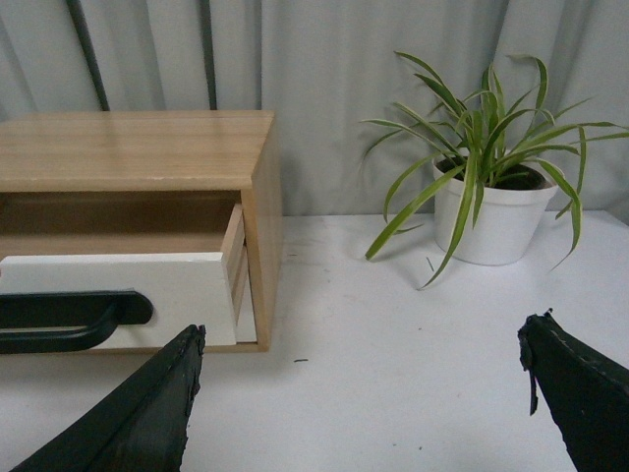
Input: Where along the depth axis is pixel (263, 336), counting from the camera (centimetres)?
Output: 42.1 centimetres
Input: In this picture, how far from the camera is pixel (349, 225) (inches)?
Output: 26.9 inches
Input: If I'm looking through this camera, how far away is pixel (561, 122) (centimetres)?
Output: 59.9 centimetres
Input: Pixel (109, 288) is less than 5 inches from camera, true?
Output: No
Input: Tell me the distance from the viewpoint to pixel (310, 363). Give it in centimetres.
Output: 41.9 centimetres
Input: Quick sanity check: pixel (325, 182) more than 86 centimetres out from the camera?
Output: No
